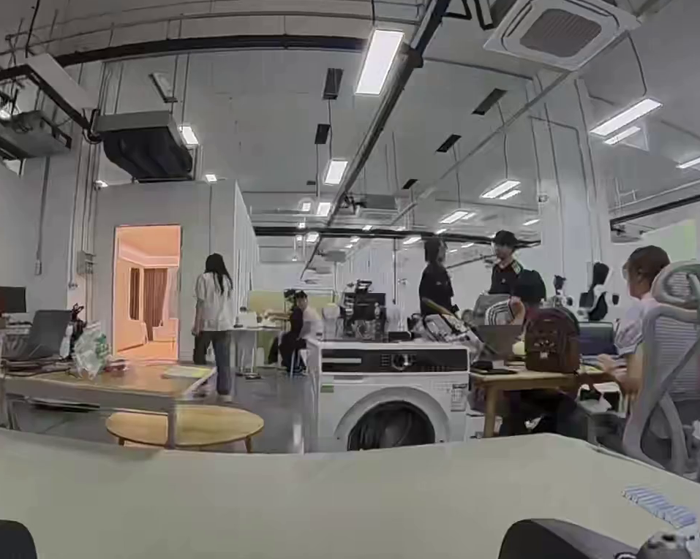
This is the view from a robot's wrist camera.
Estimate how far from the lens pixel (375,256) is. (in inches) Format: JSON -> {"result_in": 317.8}
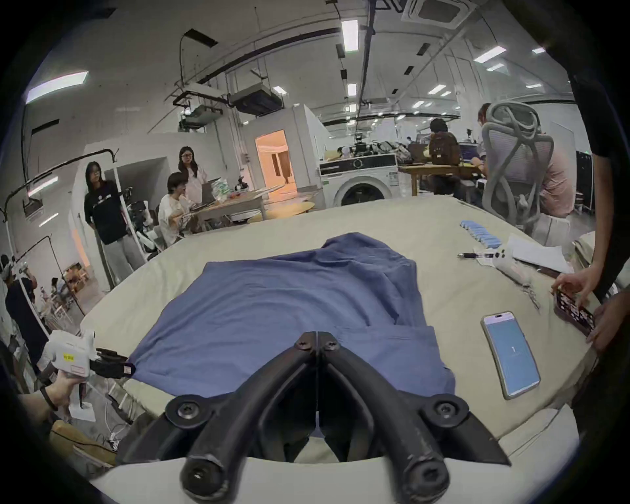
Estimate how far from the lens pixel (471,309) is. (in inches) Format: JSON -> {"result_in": 9.6}
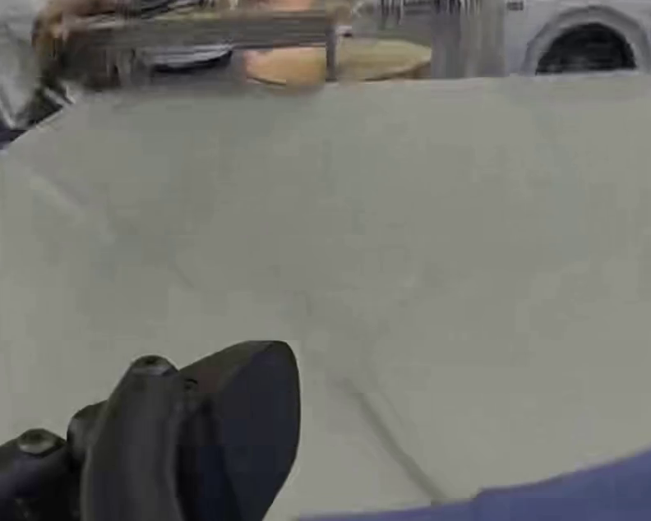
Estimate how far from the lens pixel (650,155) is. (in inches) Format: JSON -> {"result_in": 22.3}
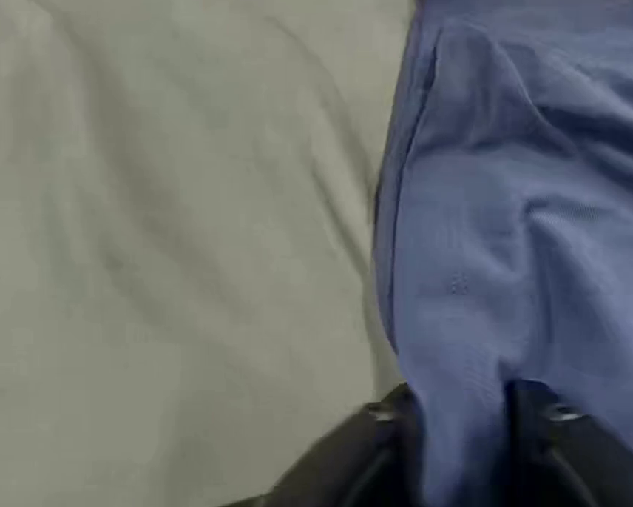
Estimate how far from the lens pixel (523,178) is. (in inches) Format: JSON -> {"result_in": 6.5}
